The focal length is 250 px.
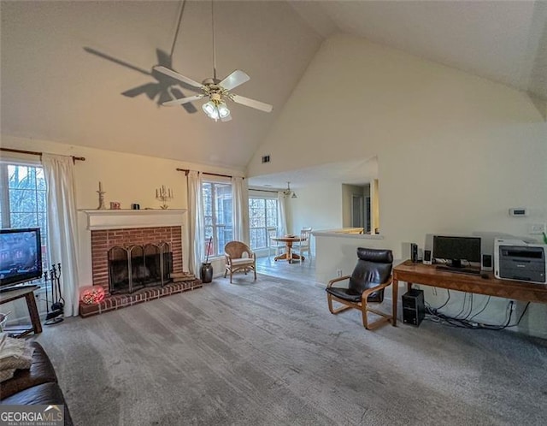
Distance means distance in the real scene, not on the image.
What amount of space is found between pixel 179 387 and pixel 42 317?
284 centimetres

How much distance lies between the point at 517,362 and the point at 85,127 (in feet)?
19.5

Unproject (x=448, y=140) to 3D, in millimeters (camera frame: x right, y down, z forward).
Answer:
(2333, -964, 3283)

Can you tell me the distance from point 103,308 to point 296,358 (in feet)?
10.0

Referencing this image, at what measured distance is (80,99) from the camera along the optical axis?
333cm

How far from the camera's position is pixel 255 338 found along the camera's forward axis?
2869 millimetres

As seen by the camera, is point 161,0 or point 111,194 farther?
point 111,194

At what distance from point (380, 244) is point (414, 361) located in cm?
189

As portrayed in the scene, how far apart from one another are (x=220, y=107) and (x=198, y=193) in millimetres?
2998

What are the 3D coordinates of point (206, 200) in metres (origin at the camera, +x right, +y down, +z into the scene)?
(-1.58, -0.29, 5.81)

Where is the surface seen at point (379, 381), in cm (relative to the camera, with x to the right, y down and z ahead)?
(91, 144, 211)

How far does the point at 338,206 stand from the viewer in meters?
7.59

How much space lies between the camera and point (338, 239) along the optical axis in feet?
14.9

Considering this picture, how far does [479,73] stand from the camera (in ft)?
9.48

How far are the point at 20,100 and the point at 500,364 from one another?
599 cm

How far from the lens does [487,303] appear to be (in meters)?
3.08

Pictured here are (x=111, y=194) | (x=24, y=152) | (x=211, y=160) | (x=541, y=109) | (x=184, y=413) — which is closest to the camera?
(x=184, y=413)

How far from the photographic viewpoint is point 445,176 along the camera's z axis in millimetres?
3332

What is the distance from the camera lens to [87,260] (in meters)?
3.94

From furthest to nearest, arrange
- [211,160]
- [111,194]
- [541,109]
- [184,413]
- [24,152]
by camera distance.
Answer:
1. [211,160]
2. [111,194]
3. [24,152]
4. [541,109]
5. [184,413]

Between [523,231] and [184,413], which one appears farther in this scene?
[523,231]

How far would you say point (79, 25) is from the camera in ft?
8.68

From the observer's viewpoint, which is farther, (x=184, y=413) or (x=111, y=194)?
(x=111, y=194)
